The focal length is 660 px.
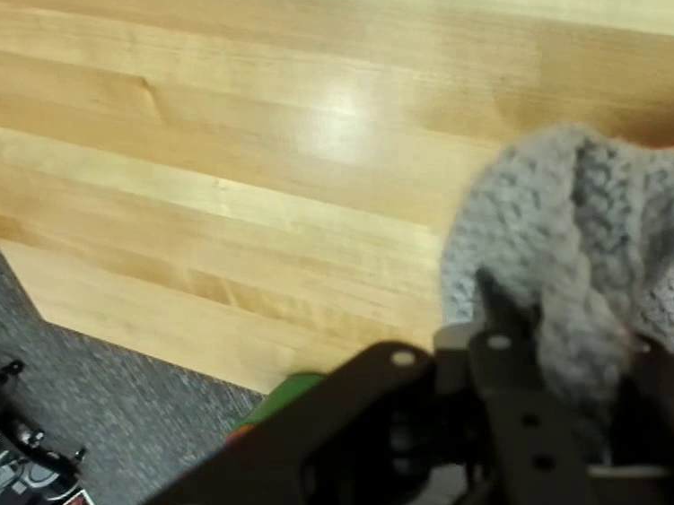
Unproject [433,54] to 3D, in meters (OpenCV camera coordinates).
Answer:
(0.036, -0.075, 0.245)

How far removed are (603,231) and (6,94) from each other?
355 millimetres

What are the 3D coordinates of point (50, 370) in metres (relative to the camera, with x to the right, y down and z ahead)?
(-1.457, 0.604, 3.592)

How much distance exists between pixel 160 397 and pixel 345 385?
3283 mm

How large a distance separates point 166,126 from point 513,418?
285mm

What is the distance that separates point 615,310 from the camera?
0.121 metres

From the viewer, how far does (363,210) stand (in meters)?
0.319

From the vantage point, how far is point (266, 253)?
0.376 m

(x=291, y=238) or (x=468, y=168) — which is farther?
(x=291, y=238)

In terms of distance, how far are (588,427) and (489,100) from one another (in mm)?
160

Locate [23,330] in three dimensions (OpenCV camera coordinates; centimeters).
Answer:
(-150.3, 37.7, 339.8)

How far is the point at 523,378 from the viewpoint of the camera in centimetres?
11.0

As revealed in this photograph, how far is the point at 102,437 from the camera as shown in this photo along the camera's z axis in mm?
3968

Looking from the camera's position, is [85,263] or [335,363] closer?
[335,363]

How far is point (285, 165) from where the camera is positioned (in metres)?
0.322

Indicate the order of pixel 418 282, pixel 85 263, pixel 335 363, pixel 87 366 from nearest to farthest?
pixel 418 282
pixel 335 363
pixel 85 263
pixel 87 366

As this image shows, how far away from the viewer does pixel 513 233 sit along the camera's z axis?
0.138 meters

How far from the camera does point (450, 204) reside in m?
0.291

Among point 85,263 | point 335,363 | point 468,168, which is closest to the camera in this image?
point 468,168

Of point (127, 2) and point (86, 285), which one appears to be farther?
point (86, 285)

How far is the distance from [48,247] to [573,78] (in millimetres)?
384

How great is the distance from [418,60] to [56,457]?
4852 millimetres

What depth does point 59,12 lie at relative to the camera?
0.321 metres
